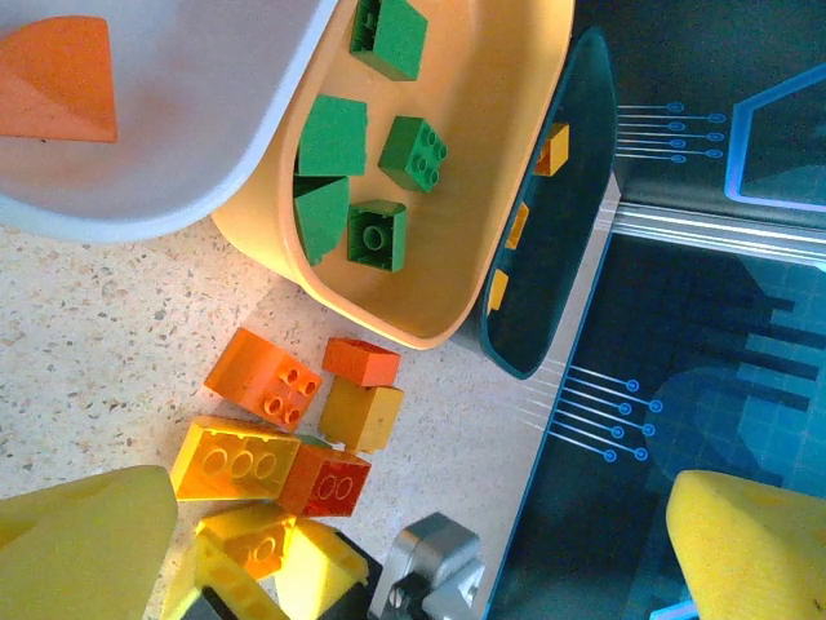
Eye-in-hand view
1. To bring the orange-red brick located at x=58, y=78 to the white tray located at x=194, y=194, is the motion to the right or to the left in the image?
right
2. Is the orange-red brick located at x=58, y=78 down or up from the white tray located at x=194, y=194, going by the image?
up
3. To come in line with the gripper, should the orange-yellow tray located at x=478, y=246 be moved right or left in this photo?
left
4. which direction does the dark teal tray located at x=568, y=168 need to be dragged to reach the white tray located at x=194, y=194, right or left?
left
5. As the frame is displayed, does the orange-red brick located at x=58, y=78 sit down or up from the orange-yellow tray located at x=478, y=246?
up
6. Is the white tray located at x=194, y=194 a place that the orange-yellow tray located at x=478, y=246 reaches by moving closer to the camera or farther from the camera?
closer
